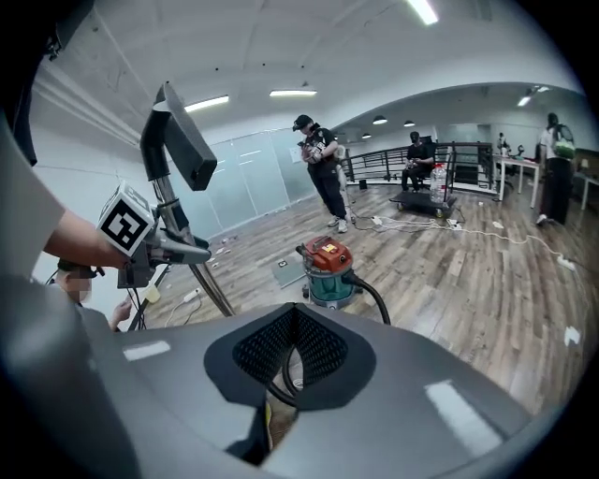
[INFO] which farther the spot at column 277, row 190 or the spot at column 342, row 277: The spot at column 277, row 190
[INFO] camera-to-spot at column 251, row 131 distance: 12 feet
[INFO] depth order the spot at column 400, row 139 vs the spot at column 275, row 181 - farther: The spot at column 400, row 139
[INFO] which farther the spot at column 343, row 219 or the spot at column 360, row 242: The spot at column 343, row 219
